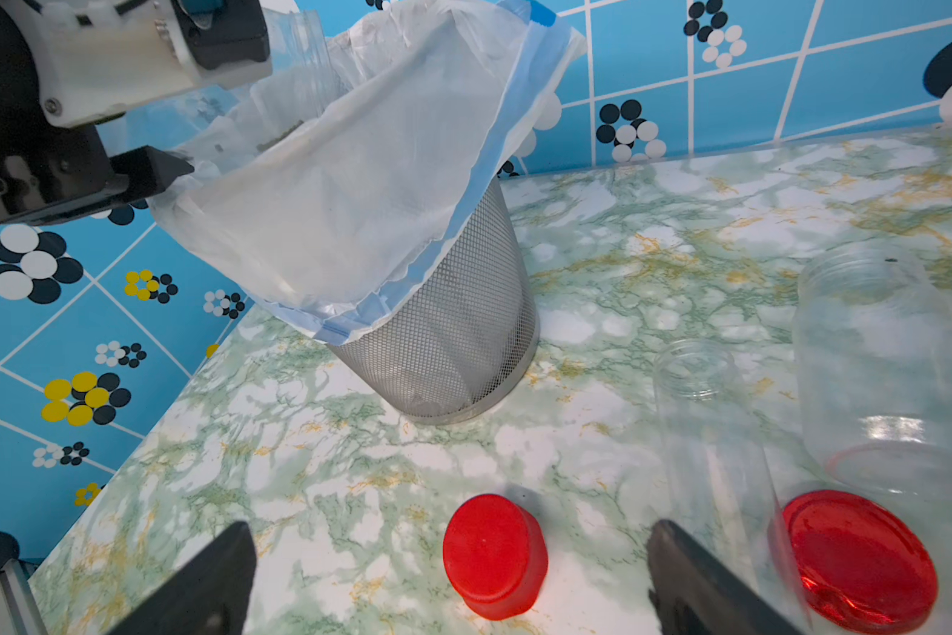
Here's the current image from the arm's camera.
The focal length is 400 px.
Does the white bag near (327, 205) have to shift right to be in line with the gripper, which stays put? Answer yes or no.
=> Yes
right or left: where does the red lid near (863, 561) have to go to get to the white bag near (327, 205)?
=> left
To land on the white bag near (327, 205), should the red lid move up or down on screen?
=> up
